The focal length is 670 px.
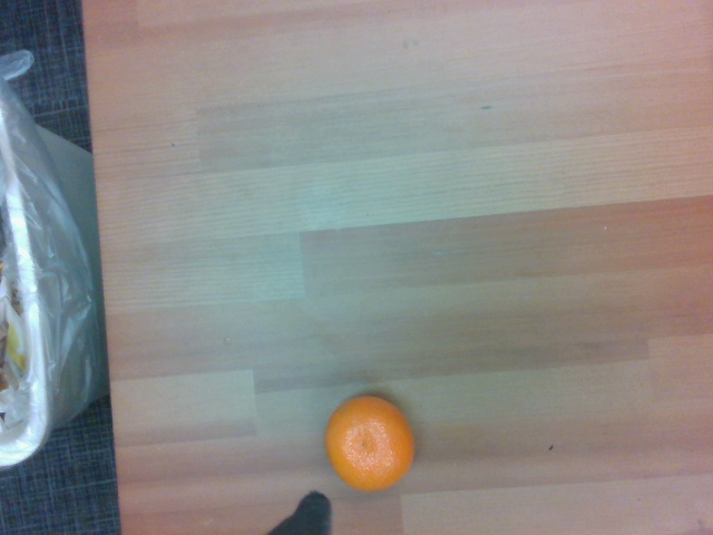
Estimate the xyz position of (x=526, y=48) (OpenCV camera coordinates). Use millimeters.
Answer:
(105, -132, 423)

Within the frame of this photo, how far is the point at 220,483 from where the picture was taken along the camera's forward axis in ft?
1.370

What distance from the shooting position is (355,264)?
42.1 cm

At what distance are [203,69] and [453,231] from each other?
0.188m

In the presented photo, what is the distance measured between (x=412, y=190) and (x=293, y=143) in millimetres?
81

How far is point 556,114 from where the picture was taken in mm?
421

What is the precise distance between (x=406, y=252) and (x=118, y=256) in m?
0.180

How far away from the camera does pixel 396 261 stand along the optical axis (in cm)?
42.0

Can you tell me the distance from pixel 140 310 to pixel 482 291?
0.213 meters

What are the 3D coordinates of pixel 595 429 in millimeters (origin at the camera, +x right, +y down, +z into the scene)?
(144, 102, 413)

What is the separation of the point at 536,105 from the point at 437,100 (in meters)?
0.061

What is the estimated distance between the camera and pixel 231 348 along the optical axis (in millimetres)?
421

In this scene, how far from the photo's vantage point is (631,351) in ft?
1.360

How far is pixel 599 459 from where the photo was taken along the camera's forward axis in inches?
16.23

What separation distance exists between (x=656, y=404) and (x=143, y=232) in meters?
0.333

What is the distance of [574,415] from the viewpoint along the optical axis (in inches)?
16.29

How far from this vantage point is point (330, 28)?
1.405ft

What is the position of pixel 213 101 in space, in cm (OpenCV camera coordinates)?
(-9.1, -10.1, 42.8)
